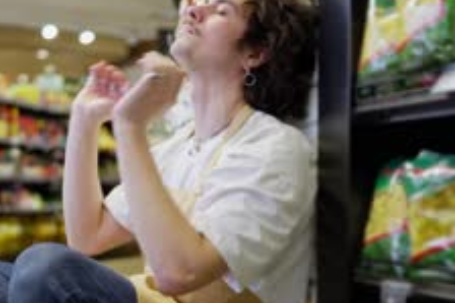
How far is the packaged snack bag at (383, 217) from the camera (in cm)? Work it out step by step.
Opposite edges: (390, 162), (389, 273)
Actual size: about 21.4 cm
Apparent size = sqrt((390 - 389)^2 + (273 - 162)^2) = 111 px
Focal length: about 900 px
Depth = focal length * actual size / apparent size = 900 * 21.4 / 111 = 173.5 cm
